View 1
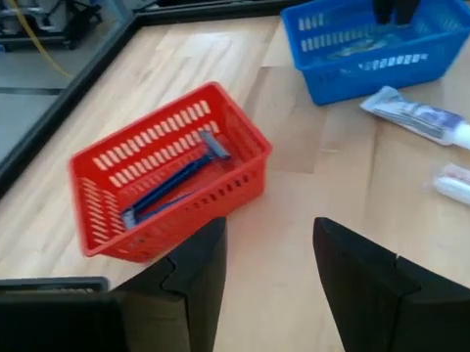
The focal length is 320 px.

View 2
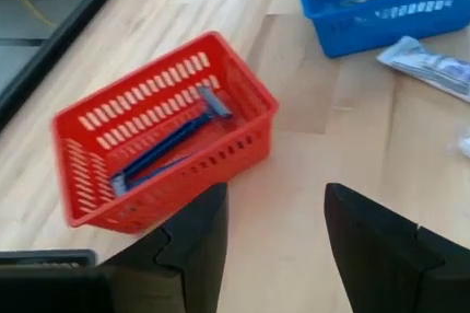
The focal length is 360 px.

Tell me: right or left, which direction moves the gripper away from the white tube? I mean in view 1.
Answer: left
